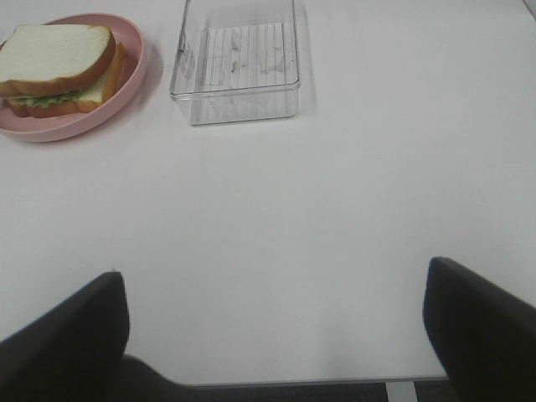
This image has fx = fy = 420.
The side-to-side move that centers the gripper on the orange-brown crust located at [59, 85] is 21.6 cm to the left.
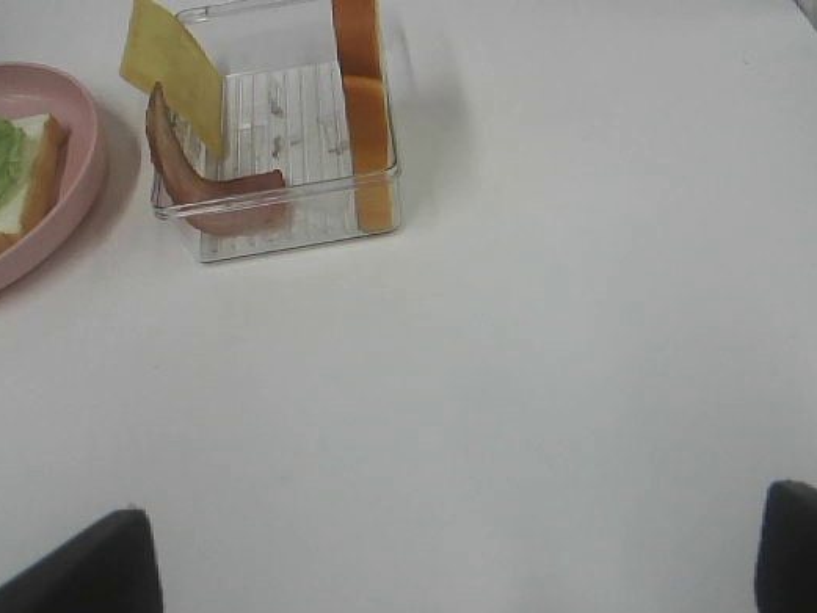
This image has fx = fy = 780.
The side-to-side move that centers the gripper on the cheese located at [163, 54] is 15.7 cm to the left.
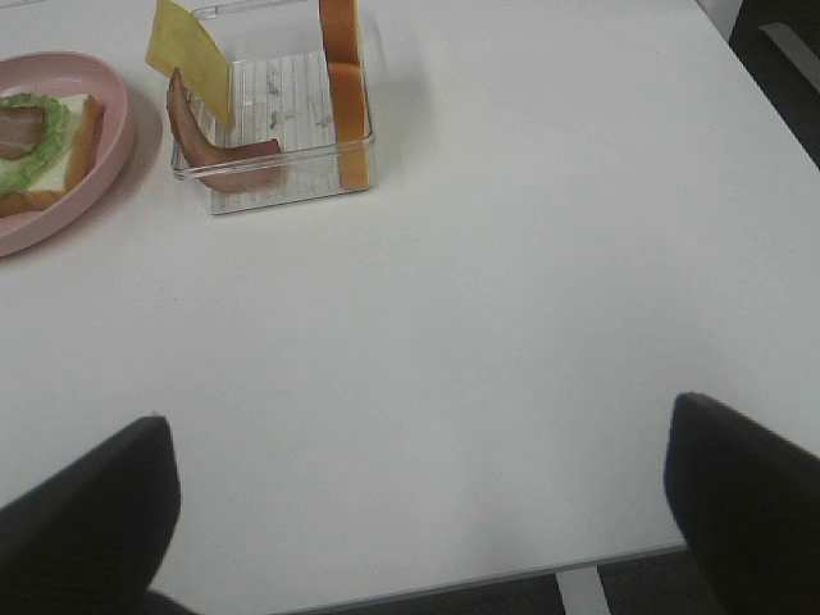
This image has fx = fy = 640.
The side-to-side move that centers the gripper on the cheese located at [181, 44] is 15.7 cm to the left.
